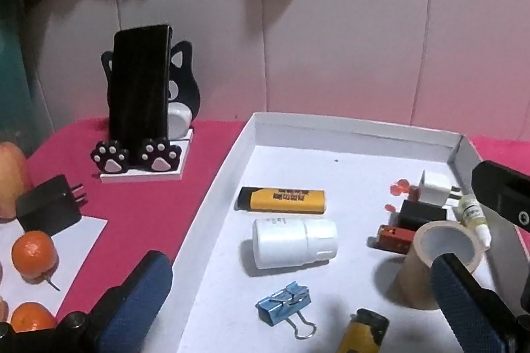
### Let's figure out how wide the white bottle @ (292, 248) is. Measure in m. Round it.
0.04 metres

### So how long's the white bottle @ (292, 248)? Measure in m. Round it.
0.06 metres

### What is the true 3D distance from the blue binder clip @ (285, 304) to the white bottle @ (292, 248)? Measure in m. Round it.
0.04 metres

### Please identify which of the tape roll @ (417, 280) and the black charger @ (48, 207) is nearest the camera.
the tape roll

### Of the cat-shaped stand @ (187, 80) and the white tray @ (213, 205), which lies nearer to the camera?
the white tray

